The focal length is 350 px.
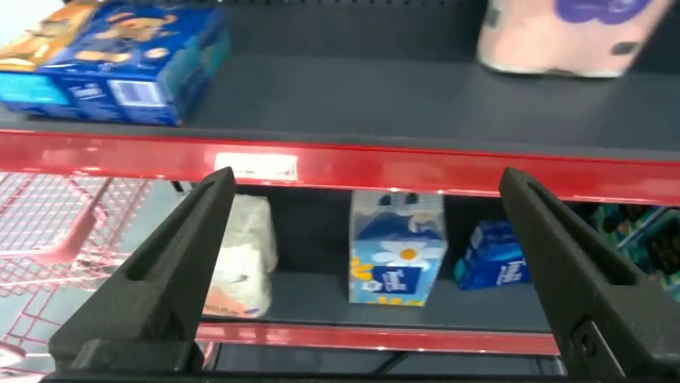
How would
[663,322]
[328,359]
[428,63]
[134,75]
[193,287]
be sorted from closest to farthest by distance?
[663,322] → [193,287] → [134,75] → [428,63] → [328,359]

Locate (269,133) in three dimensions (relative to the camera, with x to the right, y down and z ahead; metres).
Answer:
(-0.062, -0.051, 0.309)

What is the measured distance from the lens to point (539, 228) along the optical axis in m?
0.10

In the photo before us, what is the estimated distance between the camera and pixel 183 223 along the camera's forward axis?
9.7cm

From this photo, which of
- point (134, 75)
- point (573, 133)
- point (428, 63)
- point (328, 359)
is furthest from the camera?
point (328, 359)

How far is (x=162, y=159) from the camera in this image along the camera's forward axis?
12.19 inches

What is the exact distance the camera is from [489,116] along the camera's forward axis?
0.33m

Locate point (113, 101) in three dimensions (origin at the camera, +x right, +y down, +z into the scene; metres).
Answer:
(-0.191, -0.076, 0.292)

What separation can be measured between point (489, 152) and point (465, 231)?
0.43 meters

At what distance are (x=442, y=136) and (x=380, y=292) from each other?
36.9cm

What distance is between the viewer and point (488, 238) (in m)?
0.56

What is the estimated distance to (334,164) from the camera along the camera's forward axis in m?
0.31

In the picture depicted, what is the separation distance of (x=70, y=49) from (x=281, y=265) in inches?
19.59

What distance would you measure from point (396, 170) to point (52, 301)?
54.48 inches

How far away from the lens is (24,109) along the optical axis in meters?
0.31

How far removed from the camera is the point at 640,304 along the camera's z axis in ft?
0.24

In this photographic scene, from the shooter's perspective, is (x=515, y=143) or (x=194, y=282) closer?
(x=194, y=282)

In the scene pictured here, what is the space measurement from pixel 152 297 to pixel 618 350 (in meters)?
0.10

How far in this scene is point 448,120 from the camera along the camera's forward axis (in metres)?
0.33

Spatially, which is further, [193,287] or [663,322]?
[193,287]

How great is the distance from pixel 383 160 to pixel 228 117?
0.15 meters

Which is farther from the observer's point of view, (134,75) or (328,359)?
(328,359)

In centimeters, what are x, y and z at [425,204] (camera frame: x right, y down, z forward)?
(12.8, 2.0, 52.2)
